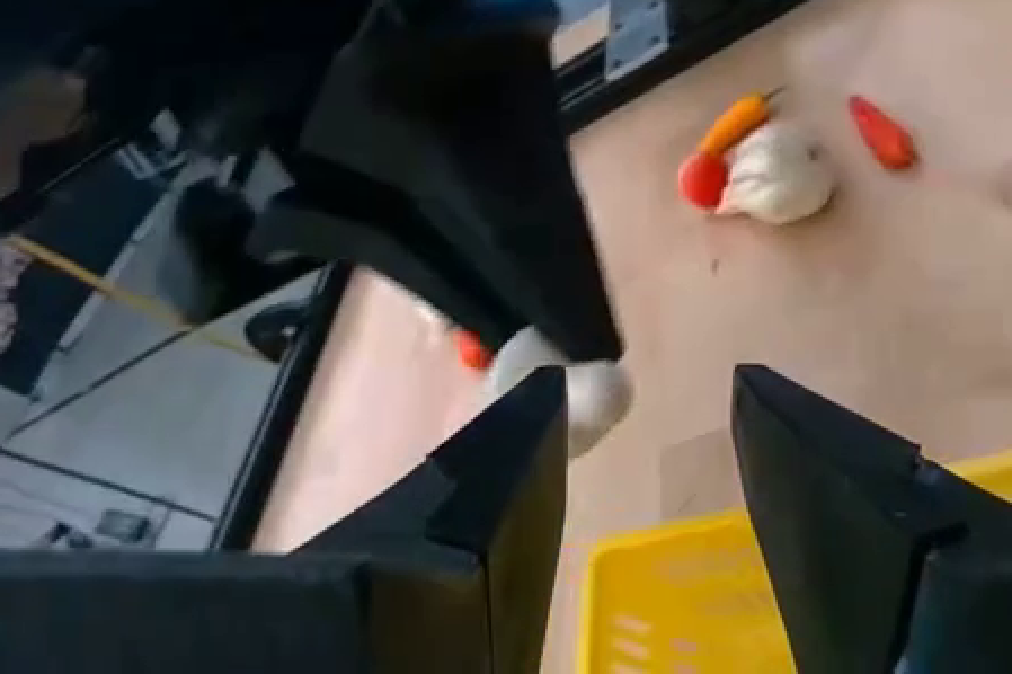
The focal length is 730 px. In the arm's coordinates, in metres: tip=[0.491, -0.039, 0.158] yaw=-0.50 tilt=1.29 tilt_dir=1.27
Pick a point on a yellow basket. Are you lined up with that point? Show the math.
Yellow basket: at (681, 614)
Going straight down, the gripper lands: below the image
Error right in the image ≈ -0.072 m
Error up in the image ≈ 0.039 m
Image right, in the arm's axes = (cos(yaw), sin(yaw)) = (cos(-0.50), sin(-0.50)) = (0.878, -0.479)
Image up, in the arm's axes = (-sin(yaw), cos(yaw)) = (0.479, 0.878)
Move = error right × image right + error up × image up = -0.072 × (0.878, -0.479) + 0.039 × (0.479, 0.878) = (-0.045, 0.069) m
New position = tip + move = (0.491, -0.039) + (-0.045, 0.069) = (0.446, 0.030) m
Distance to move = √((-0.045)² + 0.069²) = 0.082 m
Lined up (within 0.02 m)? 0.082 ≥ 0.02, so no
